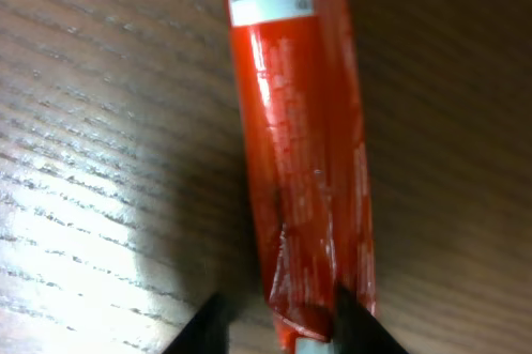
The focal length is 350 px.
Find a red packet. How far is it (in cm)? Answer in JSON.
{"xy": [290, 33], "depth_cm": 7.1}
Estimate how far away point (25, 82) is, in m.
0.07
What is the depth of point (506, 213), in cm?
10.4
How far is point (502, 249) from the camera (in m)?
0.11
